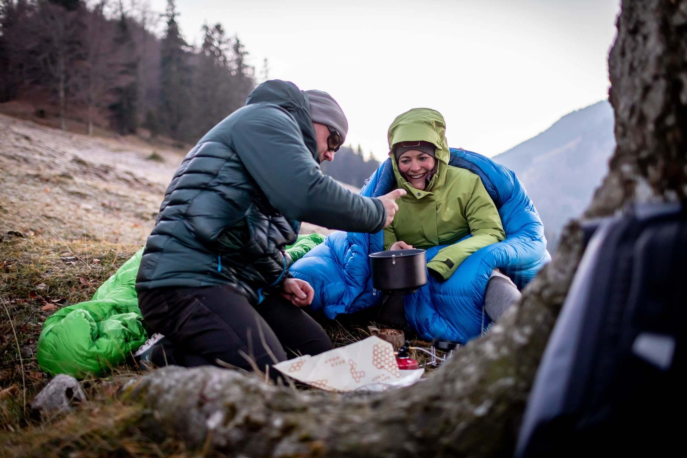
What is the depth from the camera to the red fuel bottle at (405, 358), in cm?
246.3
